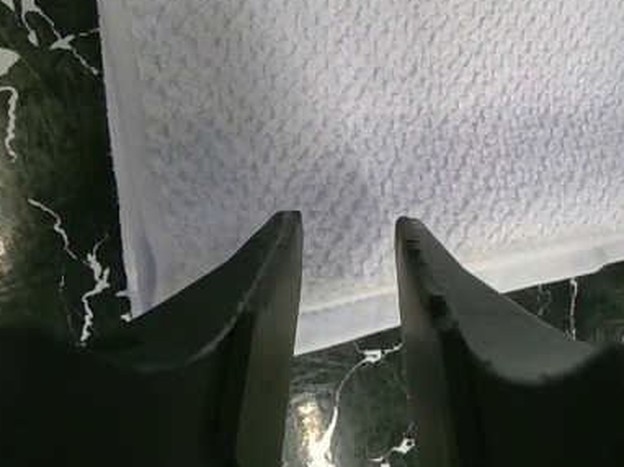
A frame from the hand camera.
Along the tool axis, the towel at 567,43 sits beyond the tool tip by 5.6 centimetres.
